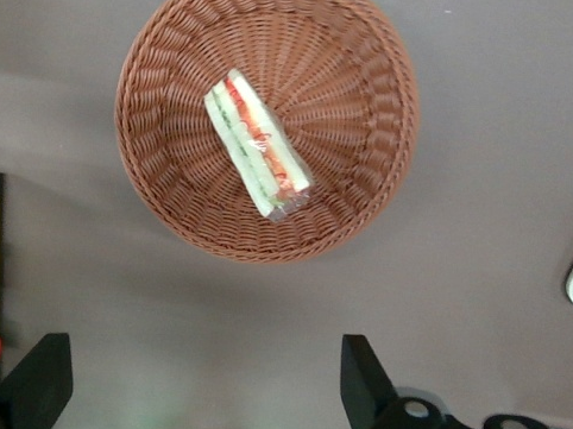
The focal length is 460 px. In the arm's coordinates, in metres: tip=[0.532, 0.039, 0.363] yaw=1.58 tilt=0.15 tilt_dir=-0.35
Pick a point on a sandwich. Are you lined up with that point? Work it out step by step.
Sandwich: at (258, 143)
Going straight down, the gripper lands at: (244, 162)
Offset right in the picture ≈ 0.012 m
Offset up in the picture ≈ 0.019 m
Picture right, in the arm's axes = (cos(yaw), sin(yaw)) = (cos(1.58), sin(1.58)) = (-0.009, 1.000)
Picture up, in the arm's axes = (-sin(yaw), cos(yaw)) = (-1.000, -0.009)
Move = offset right × picture right + offset up × picture up = 0.012 × (-0.009, 1.000) + 0.019 × (-1.000, -0.009) = (-0.019, 0.012) m
Target = tip + move = (0.532, 0.039) + (-0.019, 0.012) = (0.513, 0.051) m
Distance to move = √((-0.019)² + 0.012²) = 0.022 m
Lined up (within 0.02 m)? 0.022 ≥ 0.02, so no
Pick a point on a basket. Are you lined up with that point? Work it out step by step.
Basket: at (337, 57)
Going straight down, the gripper lands at: (244, 162)
Offset right in the picture ≈ 0.091 m
Offset up in the picture ≈ 0.089 m
Picture right, in the arm's axes = (cos(yaw), sin(yaw)) = (cos(1.58), sin(1.58)) = (-0.009, 1.000)
Picture up, in the arm's axes = (-sin(yaw), cos(yaw)) = (-1.000, -0.009)
Move = offset right × picture right + offset up × picture up = 0.091 × (-0.009, 1.000) + 0.089 × (-1.000, -0.009) = (-0.090, 0.090) m
Target = tip + move = (0.532, 0.039) + (-0.090, 0.090) = (0.442, 0.129) m
Distance to move = √((-0.090)² + 0.090²) = 0.127 m
Lined up (within 0.02 m)? 0.127 ≥ 0.02, so no
